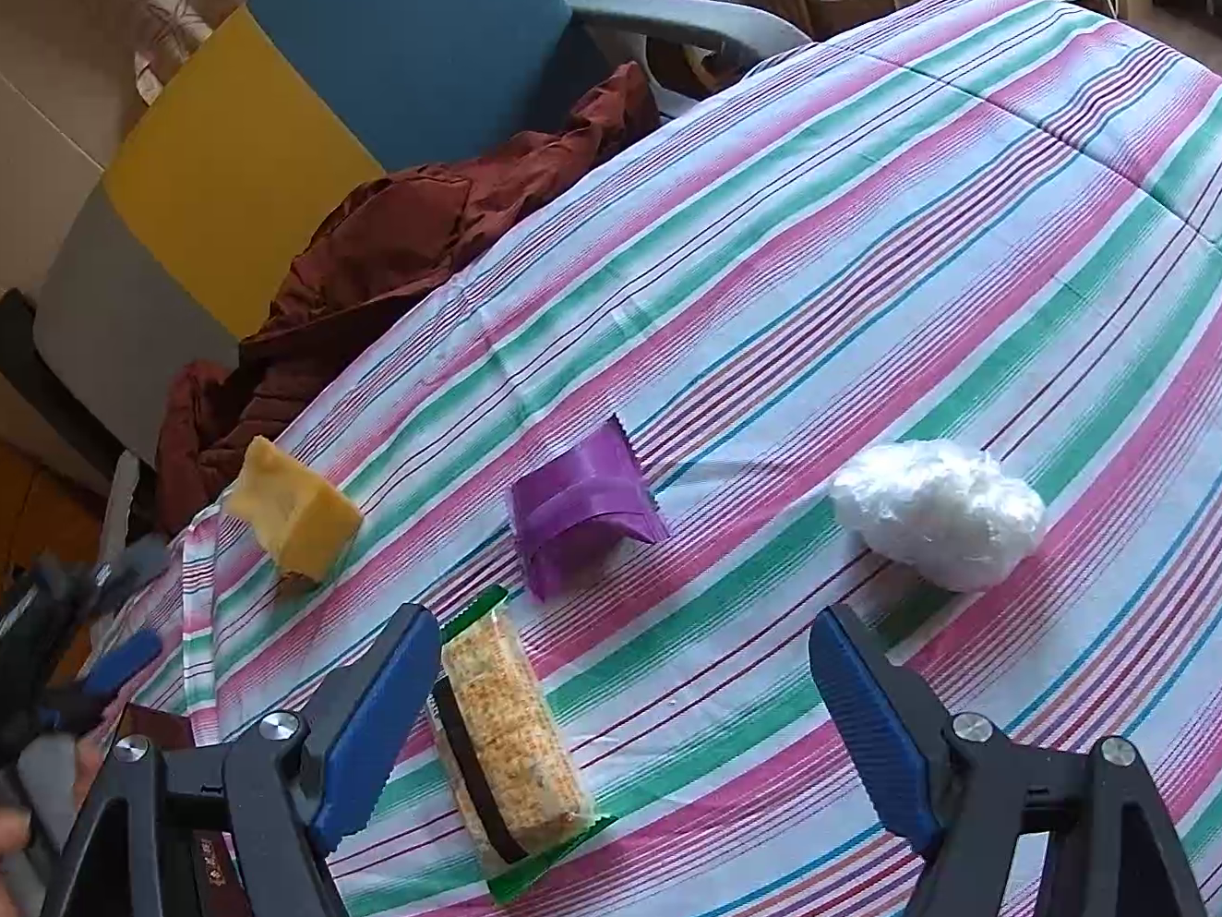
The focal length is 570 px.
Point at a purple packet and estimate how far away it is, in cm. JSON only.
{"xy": [586, 506], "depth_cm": 19.9}
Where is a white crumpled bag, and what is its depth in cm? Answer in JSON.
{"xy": [941, 515], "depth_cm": 13.9}
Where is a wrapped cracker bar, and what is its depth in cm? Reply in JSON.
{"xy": [508, 742], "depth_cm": 17.9}
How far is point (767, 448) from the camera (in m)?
0.212
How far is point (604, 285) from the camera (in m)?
0.294
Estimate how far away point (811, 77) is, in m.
0.313
